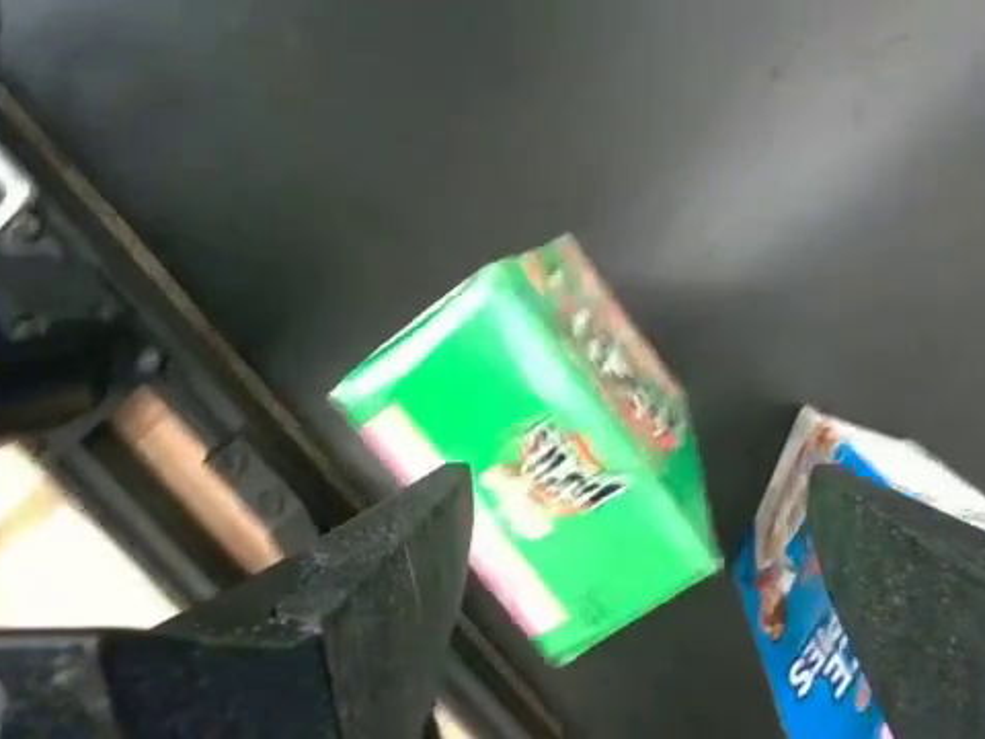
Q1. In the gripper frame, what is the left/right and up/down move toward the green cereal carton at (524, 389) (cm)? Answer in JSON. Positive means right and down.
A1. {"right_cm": -2.2, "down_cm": -0.7}

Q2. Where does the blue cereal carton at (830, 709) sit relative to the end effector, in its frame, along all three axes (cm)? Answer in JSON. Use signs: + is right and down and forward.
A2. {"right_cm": 5.0, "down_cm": 7.6, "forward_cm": 2.7}

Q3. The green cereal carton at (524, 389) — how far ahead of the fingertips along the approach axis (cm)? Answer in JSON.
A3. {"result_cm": 2.7}

